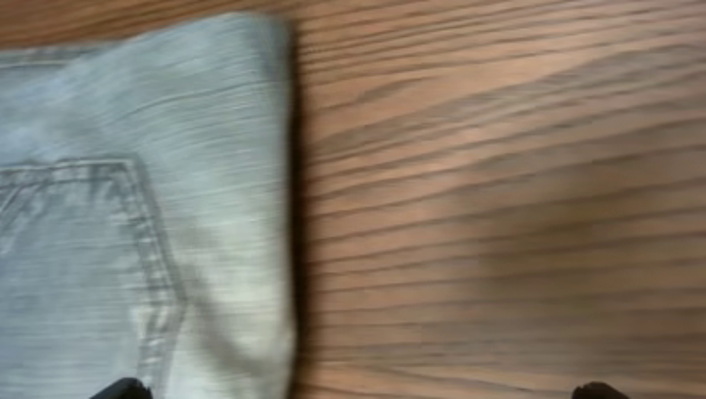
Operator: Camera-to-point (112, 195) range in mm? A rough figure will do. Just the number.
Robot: 241
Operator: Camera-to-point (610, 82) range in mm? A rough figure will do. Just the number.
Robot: 206
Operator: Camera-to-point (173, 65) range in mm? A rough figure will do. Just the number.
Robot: 239
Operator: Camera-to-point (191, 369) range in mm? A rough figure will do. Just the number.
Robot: 227
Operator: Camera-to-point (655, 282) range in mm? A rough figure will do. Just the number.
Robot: 208
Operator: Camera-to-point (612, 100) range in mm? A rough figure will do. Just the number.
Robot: 206
